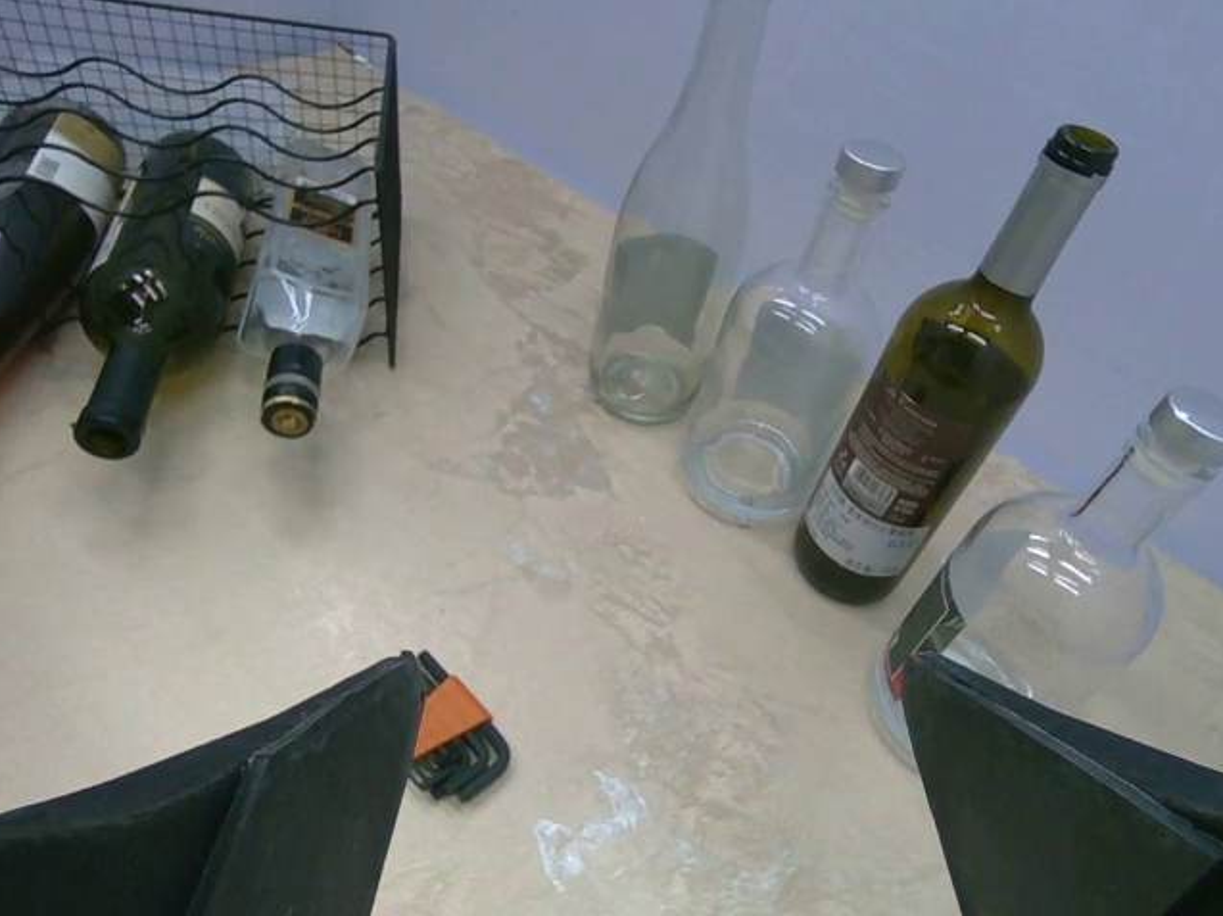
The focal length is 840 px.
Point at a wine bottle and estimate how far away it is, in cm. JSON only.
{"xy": [957, 369], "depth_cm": 39.4}
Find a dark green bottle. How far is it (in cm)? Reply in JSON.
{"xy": [154, 300], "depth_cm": 47.5}
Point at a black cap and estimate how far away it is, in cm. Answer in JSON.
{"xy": [290, 408], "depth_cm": 44.8}
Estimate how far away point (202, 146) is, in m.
0.585
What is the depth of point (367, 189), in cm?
60.3
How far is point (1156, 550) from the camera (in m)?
0.625
